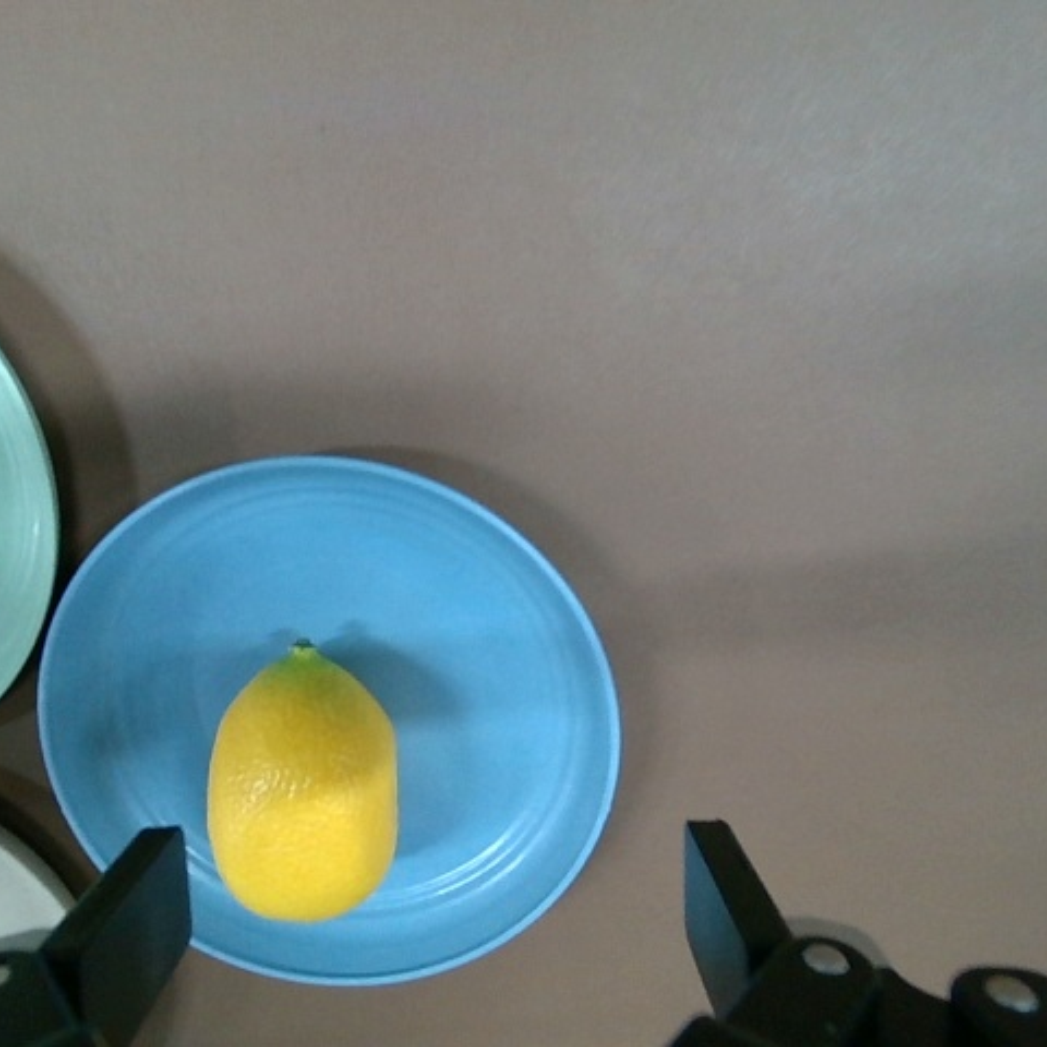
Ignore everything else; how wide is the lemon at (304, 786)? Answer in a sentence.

The real-world width of the lemon at (304, 786) is close to 6 centimetres.

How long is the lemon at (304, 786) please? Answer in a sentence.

Measured end to end, the lemon at (304, 786) is approximately 9 centimetres.

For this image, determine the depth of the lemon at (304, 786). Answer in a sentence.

In this image, the depth of the lemon at (304, 786) is roughly 25 centimetres.

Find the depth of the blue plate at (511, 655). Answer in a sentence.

The blue plate at (511, 655) lies at roughly 29 centimetres from the camera.

